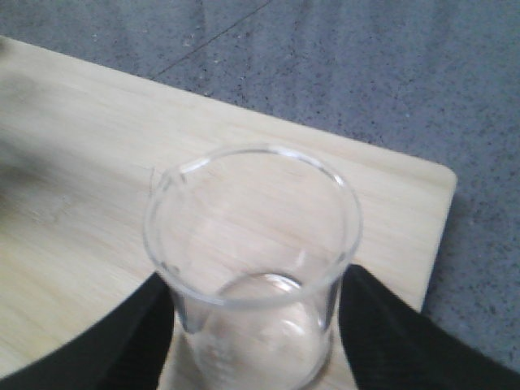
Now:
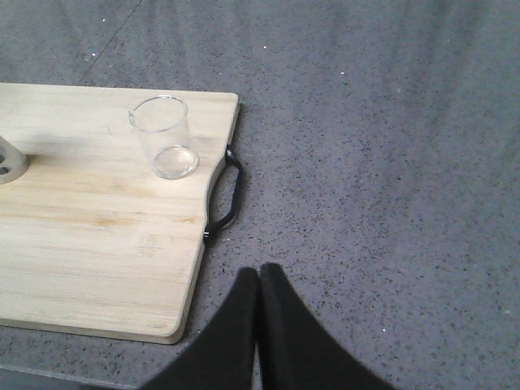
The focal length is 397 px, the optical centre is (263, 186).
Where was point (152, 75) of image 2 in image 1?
[278, 91]
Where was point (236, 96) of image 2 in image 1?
[452, 176]
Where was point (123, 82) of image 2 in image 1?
[225, 91]
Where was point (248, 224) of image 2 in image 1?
out of view
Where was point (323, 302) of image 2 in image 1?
out of view
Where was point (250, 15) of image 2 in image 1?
[472, 30]
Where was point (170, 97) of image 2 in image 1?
[305, 154]
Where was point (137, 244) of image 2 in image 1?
out of view
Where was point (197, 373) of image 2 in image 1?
on the gripper
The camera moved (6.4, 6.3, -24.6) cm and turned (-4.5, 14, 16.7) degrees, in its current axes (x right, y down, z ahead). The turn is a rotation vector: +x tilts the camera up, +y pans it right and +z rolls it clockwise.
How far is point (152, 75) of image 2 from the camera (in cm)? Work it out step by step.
Match in image 1: (278, 91)
Lens distortion: small
Without the rotation = (278, 91) rotated by (4.5, -14, -16.7) degrees = (146, 68)
Shift in y = 68 - 75 = -7 px, too small to triangulate
Depth by eye ≈ 50.9 cm
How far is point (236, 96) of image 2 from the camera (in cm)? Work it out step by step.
Match in image 1: (452, 176)
Lens distortion: small
Without the rotation = (452, 176) rotated by (4.5, -14, -16.7) degrees = (332, 110)
Shift in x = 332 - 236 = 96 px
Pixels from centre = 332 - 263 = 69 px
Depth = (focal length * move right - pixels from centre * move ahead) / shift = (397 * 6.4 - 69 * (-24.6)) / 96 = (2540.8 - (-1697.4)) / 96 = 4238.2 / 96 = 44.1 cm
